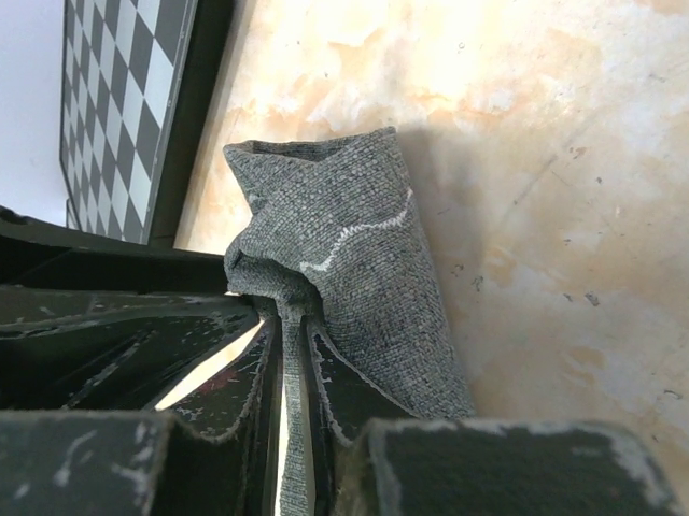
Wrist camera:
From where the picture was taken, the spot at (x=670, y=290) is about 9.4 cm away.
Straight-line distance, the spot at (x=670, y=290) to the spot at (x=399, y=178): 6.3 cm.
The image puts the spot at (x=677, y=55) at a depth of 9.0 cm.
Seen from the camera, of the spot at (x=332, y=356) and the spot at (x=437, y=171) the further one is the spot at (x=437, y=171).
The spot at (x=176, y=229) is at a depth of 29.1 cm.
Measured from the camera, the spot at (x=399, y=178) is 12.6 cm away.
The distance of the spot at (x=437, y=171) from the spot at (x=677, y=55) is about 5.7 cm.
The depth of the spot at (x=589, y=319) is 10.5 cm.
